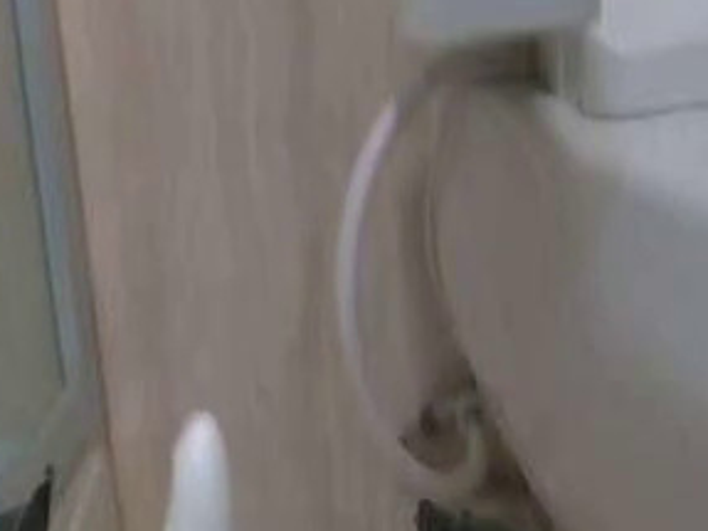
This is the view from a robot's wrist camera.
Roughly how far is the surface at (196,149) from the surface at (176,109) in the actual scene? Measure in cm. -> 3.3
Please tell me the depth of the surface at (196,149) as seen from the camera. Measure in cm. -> 73.8
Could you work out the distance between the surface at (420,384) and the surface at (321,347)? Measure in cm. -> 9.7
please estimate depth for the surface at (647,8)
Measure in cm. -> 34.5
